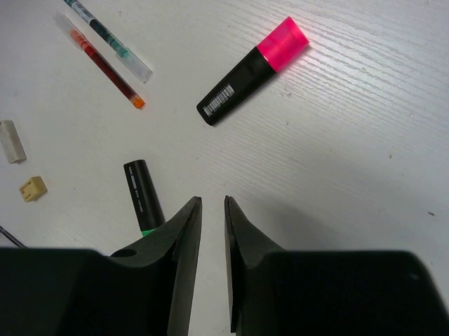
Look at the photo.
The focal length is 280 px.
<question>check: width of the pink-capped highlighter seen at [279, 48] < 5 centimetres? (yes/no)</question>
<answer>Yes</answer>
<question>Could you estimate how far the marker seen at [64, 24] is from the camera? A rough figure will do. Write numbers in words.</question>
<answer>Twenty-nine centimetres</answer>
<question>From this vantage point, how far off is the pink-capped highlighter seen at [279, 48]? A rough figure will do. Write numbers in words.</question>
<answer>Twenty-one centimetres</answer>
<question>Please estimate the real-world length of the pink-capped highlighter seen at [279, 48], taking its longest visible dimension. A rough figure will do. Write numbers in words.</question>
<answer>Ten centimetres</answer>
